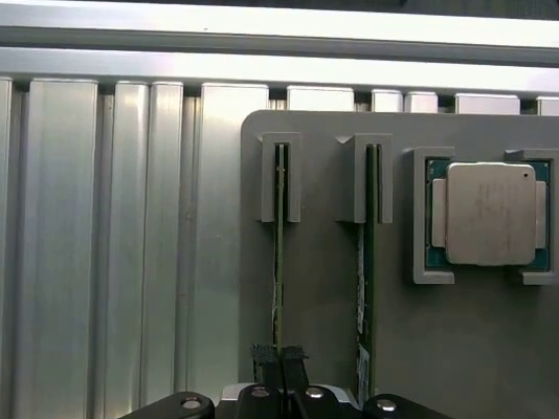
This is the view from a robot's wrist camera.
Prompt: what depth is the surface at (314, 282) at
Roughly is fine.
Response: It's about 7 inches away.

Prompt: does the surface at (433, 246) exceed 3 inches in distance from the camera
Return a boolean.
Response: True

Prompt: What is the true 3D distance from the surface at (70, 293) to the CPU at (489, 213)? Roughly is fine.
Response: Straight line: 7 inches.

